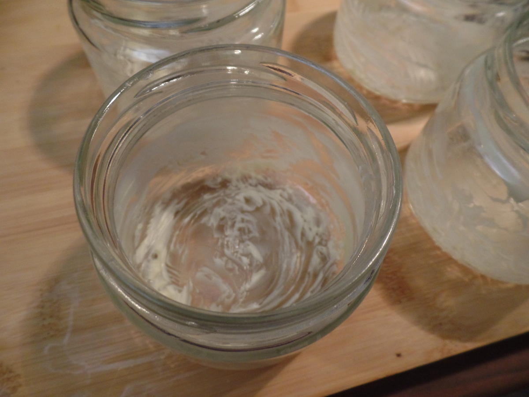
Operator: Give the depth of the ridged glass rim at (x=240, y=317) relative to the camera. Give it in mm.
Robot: 144
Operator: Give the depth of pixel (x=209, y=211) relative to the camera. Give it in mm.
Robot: 204
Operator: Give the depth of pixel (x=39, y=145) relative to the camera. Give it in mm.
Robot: 213
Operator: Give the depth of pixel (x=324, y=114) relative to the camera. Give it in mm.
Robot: 184
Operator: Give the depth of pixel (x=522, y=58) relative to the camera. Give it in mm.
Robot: 204
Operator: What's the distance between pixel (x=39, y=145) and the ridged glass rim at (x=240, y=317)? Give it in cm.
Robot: 9.8
